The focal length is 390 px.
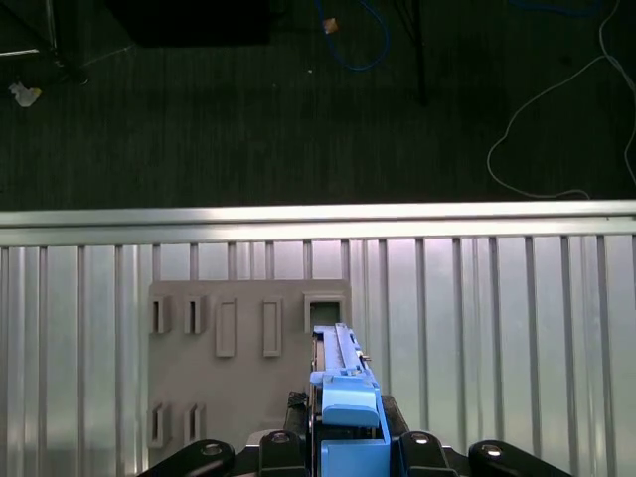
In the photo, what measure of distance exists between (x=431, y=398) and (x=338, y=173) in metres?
0.913

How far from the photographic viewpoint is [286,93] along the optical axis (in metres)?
1.243

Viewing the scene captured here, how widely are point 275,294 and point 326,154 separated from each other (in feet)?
2.971

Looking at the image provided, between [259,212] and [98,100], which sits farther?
[98,100]

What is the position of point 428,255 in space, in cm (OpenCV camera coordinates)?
(11.8, 1.3, 42.0)

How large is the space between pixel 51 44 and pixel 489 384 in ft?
4.438

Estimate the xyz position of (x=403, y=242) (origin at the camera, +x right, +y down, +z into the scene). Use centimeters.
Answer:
(9.1, -0.1, 41.9)

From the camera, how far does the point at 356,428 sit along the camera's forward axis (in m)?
0.119

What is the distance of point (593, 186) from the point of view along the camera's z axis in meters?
1.269

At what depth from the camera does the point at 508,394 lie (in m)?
0.418

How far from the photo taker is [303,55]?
4.092 feet

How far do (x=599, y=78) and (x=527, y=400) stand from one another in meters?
1.329

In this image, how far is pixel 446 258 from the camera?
1.379ft

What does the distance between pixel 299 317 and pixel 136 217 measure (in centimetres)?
20.1

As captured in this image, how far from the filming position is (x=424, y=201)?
4.094 ft

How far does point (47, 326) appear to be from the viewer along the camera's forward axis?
0.406 metres

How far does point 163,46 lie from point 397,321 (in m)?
1.228

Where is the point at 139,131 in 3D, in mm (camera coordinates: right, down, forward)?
(-562, -352, 1229)

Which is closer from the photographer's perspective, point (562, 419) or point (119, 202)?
point (562, 419)

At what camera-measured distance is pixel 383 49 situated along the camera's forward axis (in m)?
1.256
